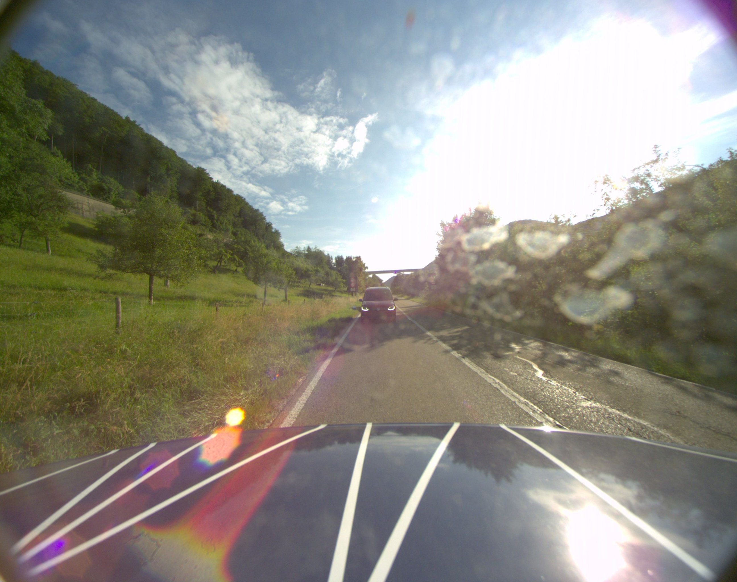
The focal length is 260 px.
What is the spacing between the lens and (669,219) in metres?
9.60

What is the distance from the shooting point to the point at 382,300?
1469 cm

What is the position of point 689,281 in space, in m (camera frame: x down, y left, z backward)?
(-0.28, -7.34, -5.94)

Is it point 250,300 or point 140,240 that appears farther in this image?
point 250,300

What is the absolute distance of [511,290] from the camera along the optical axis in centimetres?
1296

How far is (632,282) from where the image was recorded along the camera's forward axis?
22.6 ft

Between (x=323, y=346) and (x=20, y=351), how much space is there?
547cm

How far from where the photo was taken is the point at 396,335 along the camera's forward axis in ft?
31.6

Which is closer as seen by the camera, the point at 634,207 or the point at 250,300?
the point at 634,207

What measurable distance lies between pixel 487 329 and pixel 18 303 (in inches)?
588

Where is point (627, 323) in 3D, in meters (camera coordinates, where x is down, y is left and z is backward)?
(0.95, -8.19, -8.22)

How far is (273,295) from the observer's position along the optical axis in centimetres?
3449

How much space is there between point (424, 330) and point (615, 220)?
8732mm

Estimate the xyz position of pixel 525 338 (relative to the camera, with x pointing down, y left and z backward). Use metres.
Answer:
(1.48, -5.16, -8.58)

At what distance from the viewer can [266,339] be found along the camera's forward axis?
24.9ft

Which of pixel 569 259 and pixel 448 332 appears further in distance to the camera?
pixel 569 259

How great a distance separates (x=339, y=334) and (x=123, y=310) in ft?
25.9

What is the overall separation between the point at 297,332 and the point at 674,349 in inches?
437

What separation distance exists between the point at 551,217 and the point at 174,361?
17.2m

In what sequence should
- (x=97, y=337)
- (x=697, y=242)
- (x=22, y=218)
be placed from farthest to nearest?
1. (x=22, y=218)
2. (x=697, y=242)
3. (x=97, y=337)

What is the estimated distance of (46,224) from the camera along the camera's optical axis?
71.5 ft

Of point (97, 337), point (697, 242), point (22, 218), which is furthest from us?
point (22, 218)

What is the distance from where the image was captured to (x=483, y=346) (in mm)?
7521
